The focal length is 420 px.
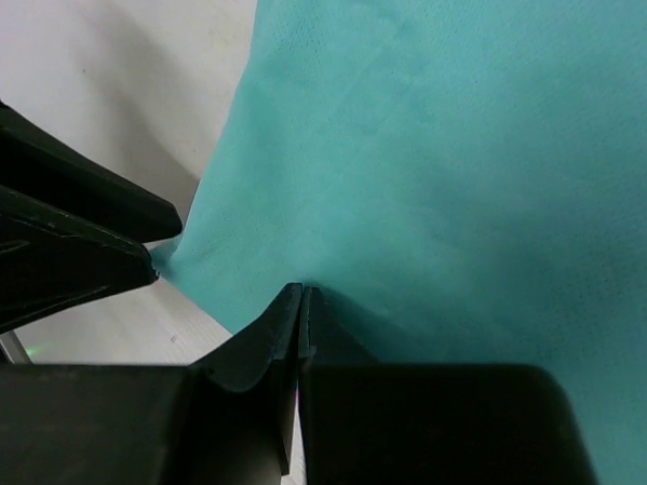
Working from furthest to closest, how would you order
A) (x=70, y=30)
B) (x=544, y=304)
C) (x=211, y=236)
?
(x=70, y=30) > (x=211, y=236) > (x=544, y=304)

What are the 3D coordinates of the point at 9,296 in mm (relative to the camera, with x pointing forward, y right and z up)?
(152, -115, -20)

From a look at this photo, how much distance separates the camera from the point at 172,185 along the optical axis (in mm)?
232

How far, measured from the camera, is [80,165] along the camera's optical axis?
18.0 cm

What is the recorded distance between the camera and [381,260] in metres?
0.15

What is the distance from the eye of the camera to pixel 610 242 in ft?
0.38

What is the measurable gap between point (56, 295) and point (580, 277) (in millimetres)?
178

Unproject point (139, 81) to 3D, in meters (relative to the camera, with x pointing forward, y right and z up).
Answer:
(0.237, -0.103, 0.091)

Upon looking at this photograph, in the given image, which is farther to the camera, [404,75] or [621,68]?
[404,75]

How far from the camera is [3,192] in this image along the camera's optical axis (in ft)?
0.47

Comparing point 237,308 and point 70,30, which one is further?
point 70,30

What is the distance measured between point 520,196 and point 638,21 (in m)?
0.05

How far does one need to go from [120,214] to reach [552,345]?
17.6 cm

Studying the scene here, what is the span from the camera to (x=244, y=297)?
18.7 cm

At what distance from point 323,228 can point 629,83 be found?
0.10m

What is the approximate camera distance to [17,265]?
14.8 centimetres

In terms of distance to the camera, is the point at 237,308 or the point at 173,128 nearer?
the point at 237,308

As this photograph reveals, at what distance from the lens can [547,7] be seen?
11.4cm

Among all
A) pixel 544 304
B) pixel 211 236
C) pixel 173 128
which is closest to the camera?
pixel 544 304

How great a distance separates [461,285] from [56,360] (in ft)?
1.24

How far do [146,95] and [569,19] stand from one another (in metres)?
0.21

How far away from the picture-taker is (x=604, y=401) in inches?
4.75

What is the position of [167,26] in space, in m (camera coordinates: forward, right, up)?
(0.217, -0.080, 0.111)
